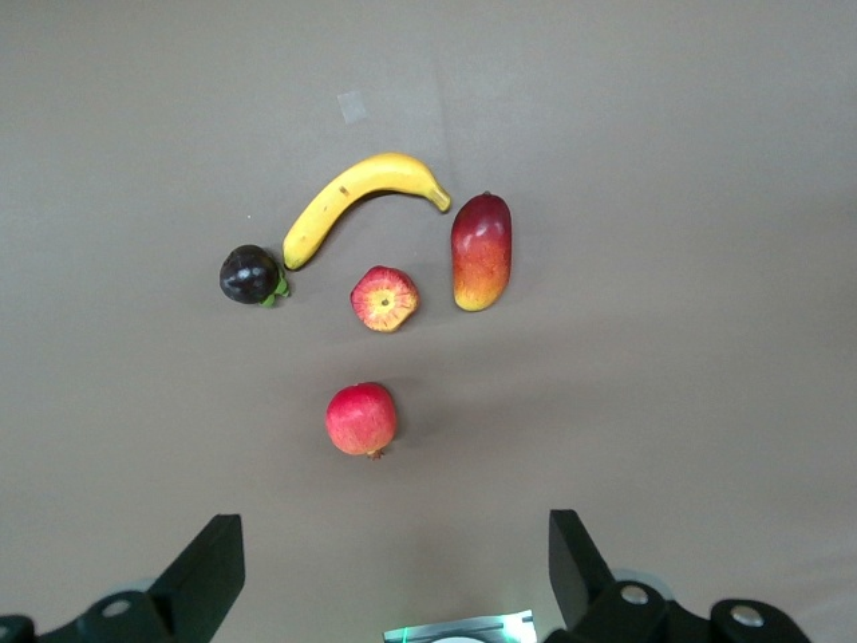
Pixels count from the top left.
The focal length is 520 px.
How far left/right must the TCP travel to sit in line with the banana at (346, 190)?
Left 79 mm
In this wrist-cam shot, is the apple at (384, 298) on the left or the right side of the fingers?
Left
Report the distance the banana at (346, 190) lies ahead of the fingertips along the gripper's heading.
~382 mm
